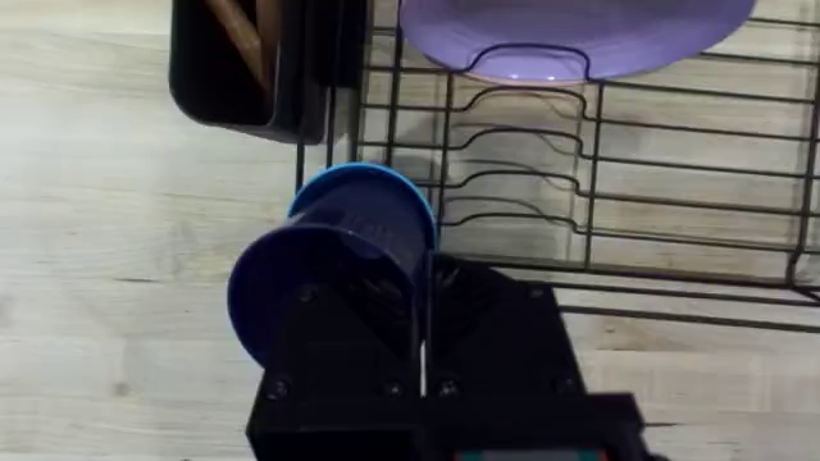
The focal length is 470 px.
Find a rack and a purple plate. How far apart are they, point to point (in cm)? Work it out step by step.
Rack: at (577, 164), depth ≈ 35.4 cm
Purple plate: at (636, 36), depth ≈ 29.2 cm
Gap across the image ≈ 7.4 cm
Depth gap = 35.4 − 29.2 = 6.2 cm
Straight-line distance = √(gap across the image² + depth gap²) = √(7.4² + 6.2²) = 9.7 cm
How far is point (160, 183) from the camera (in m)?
0.35
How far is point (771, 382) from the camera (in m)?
0.37
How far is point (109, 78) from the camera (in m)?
0.35
